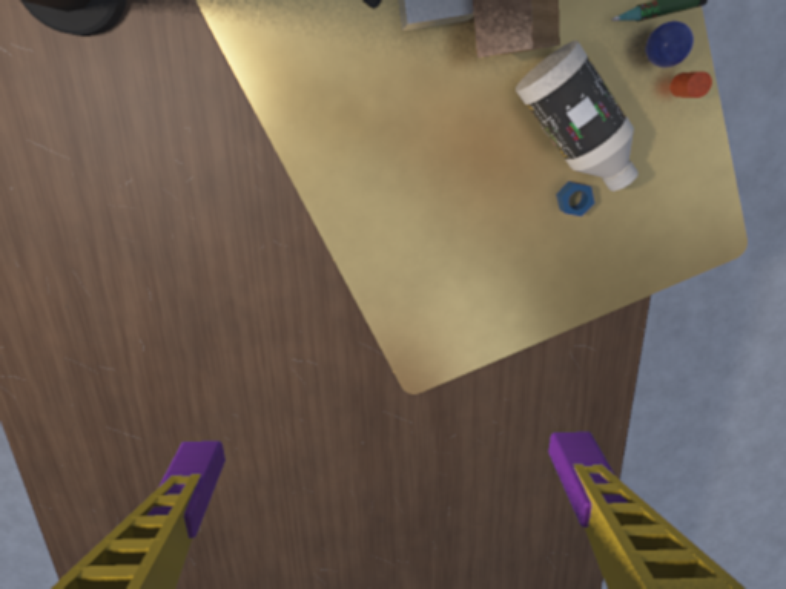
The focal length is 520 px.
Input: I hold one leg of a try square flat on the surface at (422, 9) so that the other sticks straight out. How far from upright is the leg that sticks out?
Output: 0 degrees
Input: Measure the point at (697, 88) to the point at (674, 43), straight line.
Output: 53 millimeters
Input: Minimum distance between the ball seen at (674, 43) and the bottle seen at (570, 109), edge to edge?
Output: 51 millimeters
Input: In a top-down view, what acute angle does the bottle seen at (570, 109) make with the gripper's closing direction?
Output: 50 degrees
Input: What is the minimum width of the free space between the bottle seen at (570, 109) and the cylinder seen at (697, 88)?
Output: 61 millimeters
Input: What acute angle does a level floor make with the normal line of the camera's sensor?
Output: 68 degrees
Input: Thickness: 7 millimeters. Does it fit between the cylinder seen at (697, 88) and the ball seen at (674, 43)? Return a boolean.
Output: true
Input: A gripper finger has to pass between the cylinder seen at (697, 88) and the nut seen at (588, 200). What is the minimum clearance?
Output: 117 millimeters
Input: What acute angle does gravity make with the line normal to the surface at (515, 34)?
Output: 33 degrees
